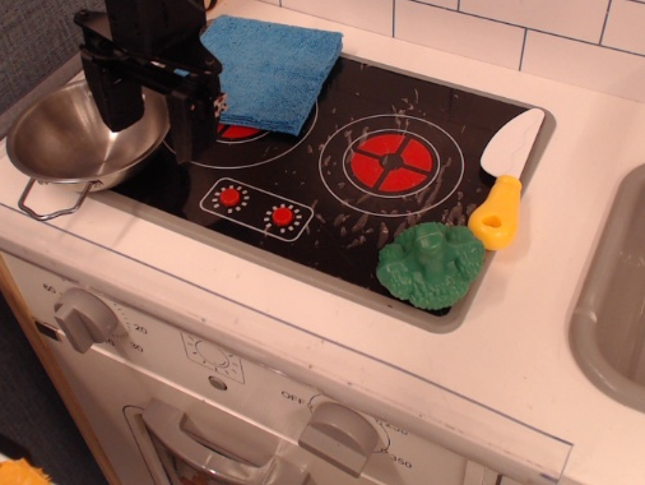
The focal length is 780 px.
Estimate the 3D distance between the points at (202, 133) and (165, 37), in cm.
5.8
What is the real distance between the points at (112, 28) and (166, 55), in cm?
3.3
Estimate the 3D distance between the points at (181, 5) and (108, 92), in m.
0.074
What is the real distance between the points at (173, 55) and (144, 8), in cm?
2.8
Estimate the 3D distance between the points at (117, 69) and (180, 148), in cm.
5.9
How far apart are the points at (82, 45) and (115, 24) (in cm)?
5.0
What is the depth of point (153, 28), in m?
0.398
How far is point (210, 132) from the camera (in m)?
0.441
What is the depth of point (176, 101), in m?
0.404
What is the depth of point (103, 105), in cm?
44.7
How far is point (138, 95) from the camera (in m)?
0.466
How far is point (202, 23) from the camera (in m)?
0.428
